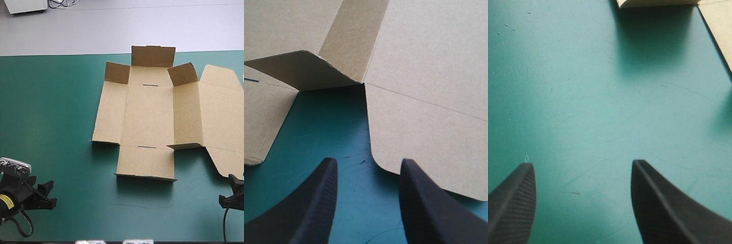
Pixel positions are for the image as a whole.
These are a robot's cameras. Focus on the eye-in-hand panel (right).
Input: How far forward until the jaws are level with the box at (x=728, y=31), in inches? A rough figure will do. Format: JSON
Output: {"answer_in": 8}
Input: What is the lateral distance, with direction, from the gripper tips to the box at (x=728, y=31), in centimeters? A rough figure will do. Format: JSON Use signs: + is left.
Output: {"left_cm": -16}
